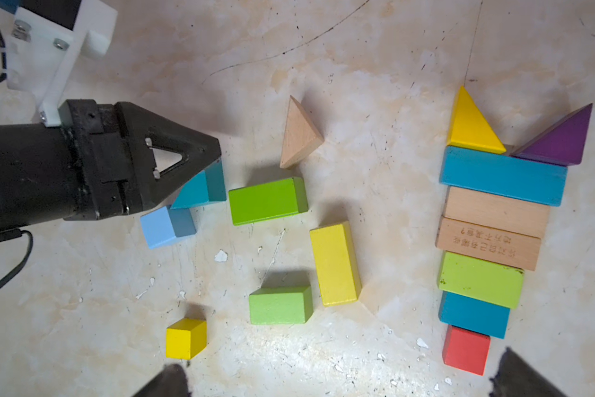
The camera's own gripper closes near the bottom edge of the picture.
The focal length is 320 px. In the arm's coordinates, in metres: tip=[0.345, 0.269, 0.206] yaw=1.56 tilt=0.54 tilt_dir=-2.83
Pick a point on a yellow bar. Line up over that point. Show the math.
Yellow bar: at (335, 263)
Going straight down, the gripper lands at: (384, 271)
Error right in the picture ≈ -0.038 m
Error up in the picture ≈ 0.009 m
Picture right, in the arm's axes = (cos(yaw), sin(yaw)) = (cos(1.56), sin(1.56)) = (0.011, 1.000)
Picture up, in the arm's axes = (-sin(yaw), cos(yaw)) = (-1.000, 0.011)
Move = error right * picture right + error up * picture up = -0.038 * (0.011, 1.000) + 0.009 * (-1.000, 0.011) = (-0.009, -0.038) m
Goal = tip + move = (0.345, 0.269) + (-0.009, -0.038) = (0.336, 0.231) m
Length of the move = sqrt((-0.009)^2 + (-0.038)^2) = 0.039 m
Lined up before the move (within 0.02 m)? 0.039 >= 0.02, so no
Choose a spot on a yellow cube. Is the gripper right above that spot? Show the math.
Yellow cube: at (186, 337)
Going straight down, the gripper lands at: (384, 271)
Error right in the picture ≈ -0.176 m
Error up in the picture ≈ -0.059 m
Picture right, in the arm's axes = (cos(yaw), sin(yaw)) = (cos(1.56), sin(1.56)) = (0.011, 1.000)
Picture up, in the arm's axes = (-sin(yaw), cos(yaw)) = (-1.000, 0.011)
Move = error right * picture right + error up * picture up = -0.176 * (0.011, 1.000) + (-0.059) * (-1.000, 0.011) = (0.057, -0.177) m
Goal = tip + move = (0.345, 0.269) + (0.057, -0.177) = (0.402, 0.092) m
Length of the move = sqrt(0.057^2 + (-0.177)^2) = 0.186 m
Lined up (within 0.02 m)? 0.186 >= 0.02, so no
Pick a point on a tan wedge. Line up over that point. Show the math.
Tan wedge: at (300, 133)
Going straight down, the gripper lands at: (384, 271)
Error right in the picture ≈ -0.068 m
Error up in the picture ≈ 0.109 m
Picture right, in the arm's axes = (cos(yaw), sin(yaw)) = (cos(1.56), sin(1.56)) = (0.011, 1.000)
Picture up, in the arm's axes = (-sin(yaw), cos(yaw)) = (-1.000, 0.011)
Move = error right * picture right + error up * picture up = -0.068 * (0.011, 1.000) + 0.109 * (-1.000, 0.011) = (-0.110, -0.067) m
Goal = tip + move = (0.345, 0.269) + (-0.110, -0.067) = (0.235, 0.202) m
Length of the move = sqrt((-0.110)^2 + (-0.067)^2) = 0.129 m
Lined up before the move (within 0.02 m)? 0.129 >= 0.02, so no
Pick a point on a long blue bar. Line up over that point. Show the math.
Long blue bar: at (503, 176)
Going straight down, the gripper lands at: (384, 271)
Error right in the picture ≈ 0.094 m
Error up in the picture ≈ 0.076 m
Picture right, in the arm's axes = (cos(yaw), sin(yaw)) = (cos(1.56), sin(1.56)) = (0.011, 1.000)
Picture up, in the arm's axes = (-sin(yaw), cos(yaw)) = (-1.000, 0.011)
Move = error right * picture right + error up * picture up = 0.094 * (0.011, 1.000) + 0.076 * (-1.000, 0.011) = (-0.075, 0.095) m
Goal = tip + move = (0.345, 0.269) + (-0.075, 0.095) = (0.270, 0.364) m
Length of the move = sqrt((-0.075)^2 + 0.095^2) = 0.121 m
Lined up before the move (within 0.02 m)? 0.121 >= 0.02, so no
